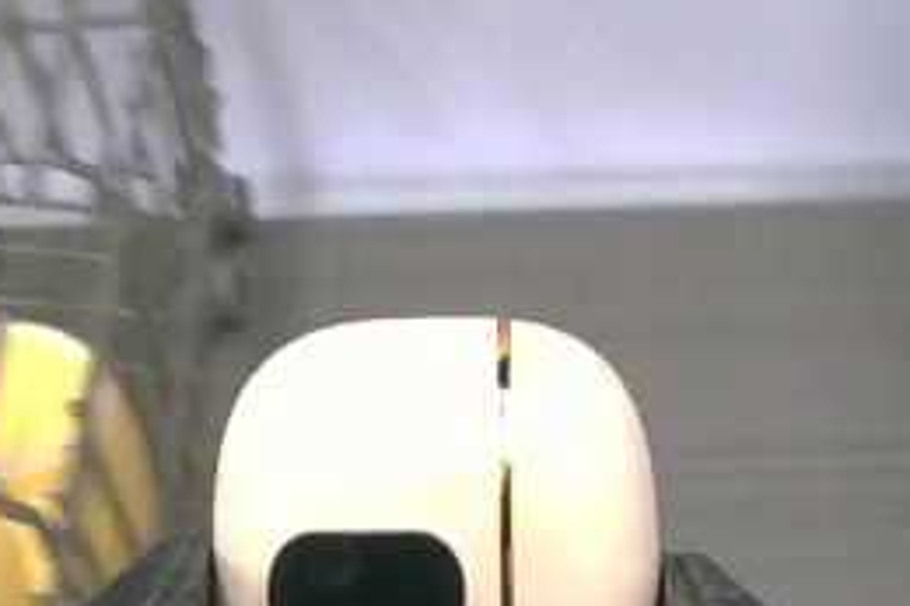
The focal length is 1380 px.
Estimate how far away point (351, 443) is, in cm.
13.1
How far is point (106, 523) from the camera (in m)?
0.382
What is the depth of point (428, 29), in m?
0.577
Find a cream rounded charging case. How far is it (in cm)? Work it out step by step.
Location: (435, 488)
Edge pixels: (218, 583), (656, 583)
Apparent size = 656 - 218 = 438 px
Real size ≈ 4.2 cm
Distance = focal length × real size / apparent size = 1380 × 4.2 / 438 = 13.2 cm
